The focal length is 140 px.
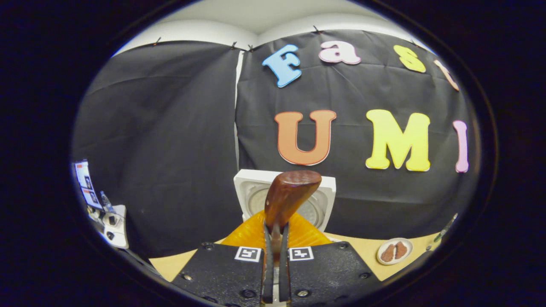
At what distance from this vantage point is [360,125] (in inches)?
21.22

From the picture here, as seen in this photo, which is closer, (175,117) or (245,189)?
(245,189)

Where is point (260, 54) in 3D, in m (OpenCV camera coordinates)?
(-0.102, -0.880, 0.761)

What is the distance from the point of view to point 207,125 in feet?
2.345

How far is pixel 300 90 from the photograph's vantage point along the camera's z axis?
0.676 meters

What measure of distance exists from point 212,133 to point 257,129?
28.1 centimetres

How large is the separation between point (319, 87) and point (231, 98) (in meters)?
0.609

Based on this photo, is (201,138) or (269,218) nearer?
(269,218)

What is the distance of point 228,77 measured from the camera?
0.800m

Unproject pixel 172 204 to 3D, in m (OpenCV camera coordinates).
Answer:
(-0.772, 0.409, 0.756)

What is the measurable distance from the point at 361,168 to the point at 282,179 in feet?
2.019

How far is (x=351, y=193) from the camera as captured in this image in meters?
0.563

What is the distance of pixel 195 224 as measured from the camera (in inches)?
30.81

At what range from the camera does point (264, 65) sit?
0.757 m

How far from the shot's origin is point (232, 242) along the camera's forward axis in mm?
75

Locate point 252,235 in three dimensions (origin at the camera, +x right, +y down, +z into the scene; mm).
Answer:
(-17, 69, 88)

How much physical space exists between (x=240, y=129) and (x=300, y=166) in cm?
49.7

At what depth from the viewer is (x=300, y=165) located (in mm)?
696

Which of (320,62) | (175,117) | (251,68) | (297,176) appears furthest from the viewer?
(251,68)

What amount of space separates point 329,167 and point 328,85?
1.602 ft

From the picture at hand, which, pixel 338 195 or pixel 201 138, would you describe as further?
pixel 201 138

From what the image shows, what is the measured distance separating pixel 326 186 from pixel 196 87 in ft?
3.035

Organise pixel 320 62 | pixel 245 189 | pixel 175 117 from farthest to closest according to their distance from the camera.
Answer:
pixel 175 117 → pixel 320 62 → pixel 245 189
